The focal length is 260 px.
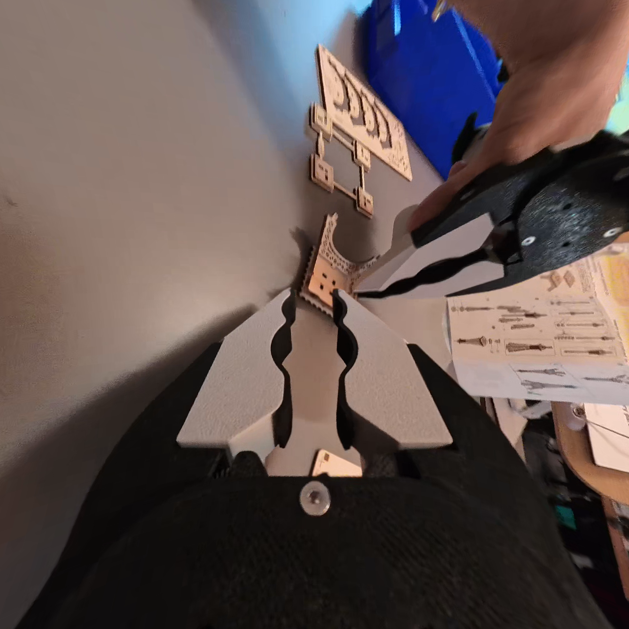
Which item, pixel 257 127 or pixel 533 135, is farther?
pixel 257 127

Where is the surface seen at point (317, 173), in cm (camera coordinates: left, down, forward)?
(-0.2, -12.0, 22.5)

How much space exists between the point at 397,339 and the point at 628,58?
7.63 inches

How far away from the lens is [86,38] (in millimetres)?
133

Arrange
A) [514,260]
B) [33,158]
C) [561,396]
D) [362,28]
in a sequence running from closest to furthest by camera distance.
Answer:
[33,158]
[514,260]
[561,396]
[362,28]

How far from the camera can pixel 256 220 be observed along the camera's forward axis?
18.1cm

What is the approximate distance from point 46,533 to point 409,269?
210 millimetres

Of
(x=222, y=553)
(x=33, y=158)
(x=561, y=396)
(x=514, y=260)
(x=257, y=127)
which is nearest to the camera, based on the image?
(x=222, y=553)

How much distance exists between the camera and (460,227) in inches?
5.95

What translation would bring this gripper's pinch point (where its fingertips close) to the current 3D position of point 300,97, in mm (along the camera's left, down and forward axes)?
(13, -183, 87)

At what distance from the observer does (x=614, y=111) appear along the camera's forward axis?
12.525ft

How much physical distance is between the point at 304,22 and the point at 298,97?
0.344 ft

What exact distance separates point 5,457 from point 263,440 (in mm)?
96

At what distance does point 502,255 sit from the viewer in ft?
0.569

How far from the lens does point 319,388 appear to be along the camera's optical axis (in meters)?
0.188

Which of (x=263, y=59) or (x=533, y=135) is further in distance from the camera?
(x=263, y=59)

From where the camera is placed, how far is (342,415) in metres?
0.075

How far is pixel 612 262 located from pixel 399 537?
0.495 metres

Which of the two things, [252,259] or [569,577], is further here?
[252,259]

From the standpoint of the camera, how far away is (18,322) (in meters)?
0.099

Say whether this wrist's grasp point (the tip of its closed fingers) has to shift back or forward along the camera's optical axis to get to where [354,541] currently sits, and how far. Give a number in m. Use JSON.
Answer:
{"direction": "back", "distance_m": 0.108}

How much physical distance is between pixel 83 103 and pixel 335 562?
0.200 metres

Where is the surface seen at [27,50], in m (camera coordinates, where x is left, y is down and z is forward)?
(0.126, -0.116, 0.116)

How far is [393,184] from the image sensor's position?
0.331 m

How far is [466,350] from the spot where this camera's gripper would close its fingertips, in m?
0.274

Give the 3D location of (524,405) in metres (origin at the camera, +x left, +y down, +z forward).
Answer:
(-0.357, 0.155, 0.449)

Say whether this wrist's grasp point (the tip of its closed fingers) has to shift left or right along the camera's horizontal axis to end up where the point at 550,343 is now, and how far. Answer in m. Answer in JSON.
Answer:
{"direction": "right", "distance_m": 0.276}
